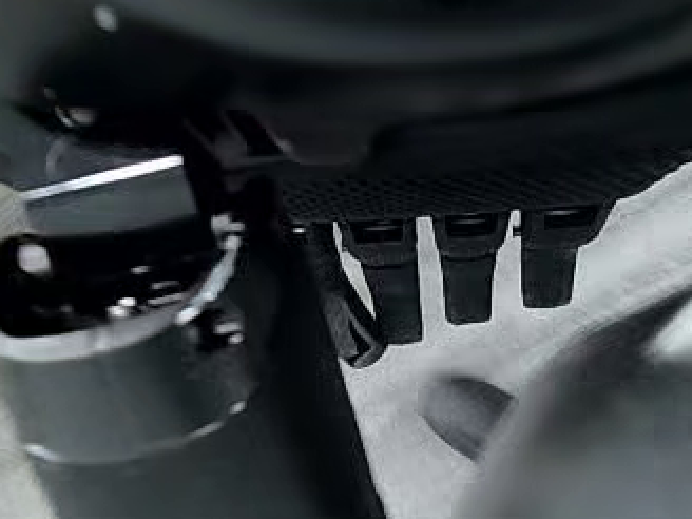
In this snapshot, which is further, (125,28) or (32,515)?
(32,515)

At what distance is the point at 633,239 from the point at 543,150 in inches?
21.79

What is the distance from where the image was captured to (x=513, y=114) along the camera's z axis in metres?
0.06

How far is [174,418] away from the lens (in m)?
0.06

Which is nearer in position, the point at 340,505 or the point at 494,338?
the point at 340,505

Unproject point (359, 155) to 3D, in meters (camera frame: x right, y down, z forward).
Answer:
(0.001, -0.011, 0.069)

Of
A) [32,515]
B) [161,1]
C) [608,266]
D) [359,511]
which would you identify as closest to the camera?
[161,1]

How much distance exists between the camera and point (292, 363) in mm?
65

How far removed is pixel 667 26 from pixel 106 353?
56 mm

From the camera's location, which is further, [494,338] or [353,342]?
[494,338]

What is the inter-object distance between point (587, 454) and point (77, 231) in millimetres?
90

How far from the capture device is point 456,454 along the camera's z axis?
57.4cm

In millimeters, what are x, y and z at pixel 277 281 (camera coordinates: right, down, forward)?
(-7, 2, 65)

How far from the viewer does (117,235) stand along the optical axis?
0.223 feet

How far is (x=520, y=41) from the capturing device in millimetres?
57

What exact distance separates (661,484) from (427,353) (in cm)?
52.4

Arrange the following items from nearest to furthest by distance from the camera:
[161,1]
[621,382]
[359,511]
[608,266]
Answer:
[161,1], [359,511], [621,382], [608,266]

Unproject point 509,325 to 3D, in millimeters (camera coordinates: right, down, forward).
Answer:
(153, 62, 590)

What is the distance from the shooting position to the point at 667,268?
1.807 ft

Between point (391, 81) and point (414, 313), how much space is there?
104 mm

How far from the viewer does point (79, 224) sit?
0.07m

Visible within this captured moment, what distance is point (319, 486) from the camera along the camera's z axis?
0.225ft
